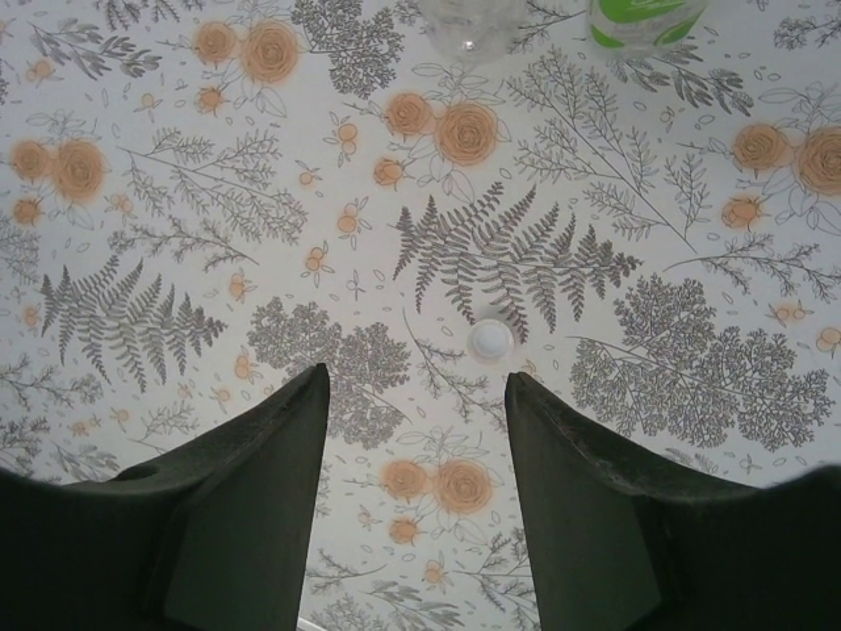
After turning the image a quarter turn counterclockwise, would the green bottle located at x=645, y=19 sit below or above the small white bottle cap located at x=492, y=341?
above
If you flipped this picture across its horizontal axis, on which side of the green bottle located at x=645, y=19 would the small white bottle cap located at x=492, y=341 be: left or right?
left
